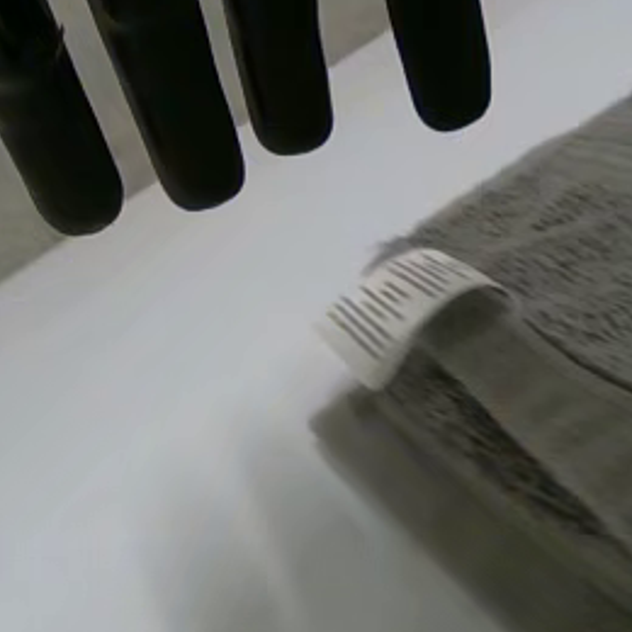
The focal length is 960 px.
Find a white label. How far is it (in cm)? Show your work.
Location: (404, 305)
Edges: (340, 358), (453, 257)
Span in pixels = sqrt((453 - 340)^2 + (358 - 257)^2) = 152 px
Actual span ≈ 3.7 cm
Distance = focal length * actual span / span in pixels = 960 * 3.7 / 152 = 23.4 cm
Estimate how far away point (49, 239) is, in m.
0.607
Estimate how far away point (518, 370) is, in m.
0.203
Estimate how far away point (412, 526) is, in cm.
20.0
